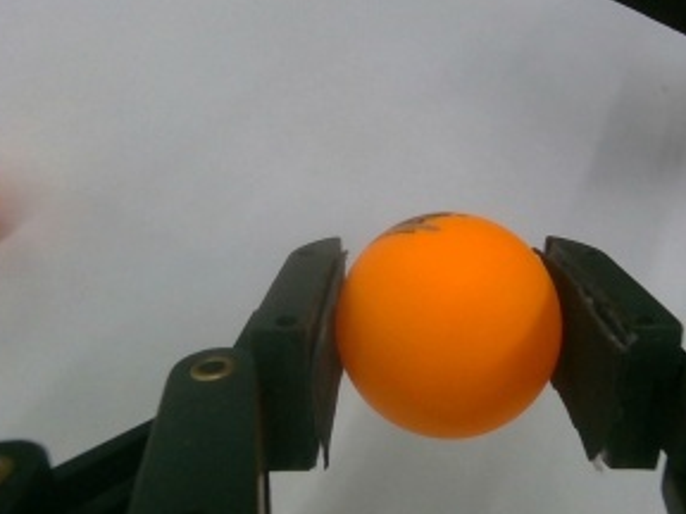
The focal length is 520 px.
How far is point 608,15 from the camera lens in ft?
1.129

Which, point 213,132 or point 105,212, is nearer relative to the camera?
point 105,212

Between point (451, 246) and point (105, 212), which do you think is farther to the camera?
point (105, 212)

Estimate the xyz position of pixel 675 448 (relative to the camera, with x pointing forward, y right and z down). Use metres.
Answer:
(0.062, 0.042, 0.025)

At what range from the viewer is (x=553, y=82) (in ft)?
0.945

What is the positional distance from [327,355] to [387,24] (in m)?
0.263

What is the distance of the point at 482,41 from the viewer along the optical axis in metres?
0.301

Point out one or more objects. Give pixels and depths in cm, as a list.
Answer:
- orange ball [448,320]: 6.9 cm

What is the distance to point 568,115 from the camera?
27.3 cm

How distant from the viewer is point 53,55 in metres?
0.238

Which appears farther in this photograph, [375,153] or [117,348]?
[375,153]

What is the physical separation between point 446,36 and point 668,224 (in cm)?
16.2

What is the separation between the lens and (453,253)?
0.235ft

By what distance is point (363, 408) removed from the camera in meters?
0.168

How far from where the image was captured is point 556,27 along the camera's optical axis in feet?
1.062

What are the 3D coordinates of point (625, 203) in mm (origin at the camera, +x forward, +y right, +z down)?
(240, 138, -26)

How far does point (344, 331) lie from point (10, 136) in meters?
0.189

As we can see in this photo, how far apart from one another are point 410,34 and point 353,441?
0.756 ft
